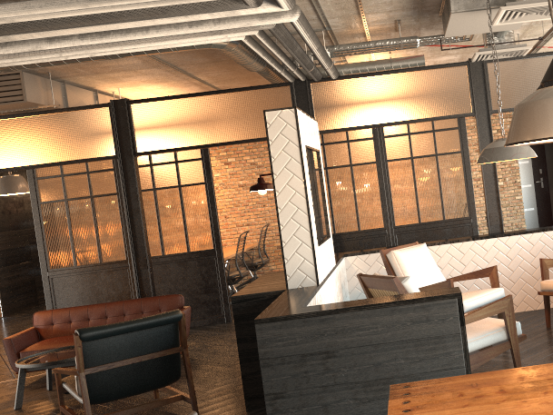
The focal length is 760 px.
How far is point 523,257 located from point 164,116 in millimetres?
4204

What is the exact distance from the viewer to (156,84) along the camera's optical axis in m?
10.3

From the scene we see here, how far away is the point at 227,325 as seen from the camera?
957 cm

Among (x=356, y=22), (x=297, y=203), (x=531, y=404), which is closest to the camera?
(x=531, y=404)

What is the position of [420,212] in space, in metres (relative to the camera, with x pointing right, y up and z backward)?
(1.81, -0.07, -9.36)

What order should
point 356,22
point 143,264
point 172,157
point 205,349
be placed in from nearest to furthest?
point 356,22 < point 205,349 < point 143,264 < point 172,157

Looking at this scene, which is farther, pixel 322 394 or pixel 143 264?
pixel 143 264

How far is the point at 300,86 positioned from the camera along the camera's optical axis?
8.50 m

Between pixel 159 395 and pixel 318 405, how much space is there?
98.5 inches

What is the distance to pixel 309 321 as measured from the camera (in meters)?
4.32

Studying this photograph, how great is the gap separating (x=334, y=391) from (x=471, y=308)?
2212 mm

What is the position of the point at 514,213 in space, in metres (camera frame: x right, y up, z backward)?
(4.14, -0.11, -12.73)

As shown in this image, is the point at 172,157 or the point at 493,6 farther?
the point at 172,157

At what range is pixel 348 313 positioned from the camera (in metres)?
4.28

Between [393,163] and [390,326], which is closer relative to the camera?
[390,326]

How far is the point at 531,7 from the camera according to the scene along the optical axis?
18.5 feet

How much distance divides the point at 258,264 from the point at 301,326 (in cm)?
813

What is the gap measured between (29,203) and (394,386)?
13995 mm

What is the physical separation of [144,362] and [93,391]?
0.36 meters

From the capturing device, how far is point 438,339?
4.20 meters

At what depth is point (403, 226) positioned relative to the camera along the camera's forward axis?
9386mm

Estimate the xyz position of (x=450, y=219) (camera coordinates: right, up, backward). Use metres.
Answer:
(2.18, -0.15, -9.29)

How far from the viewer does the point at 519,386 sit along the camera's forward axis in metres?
2.34
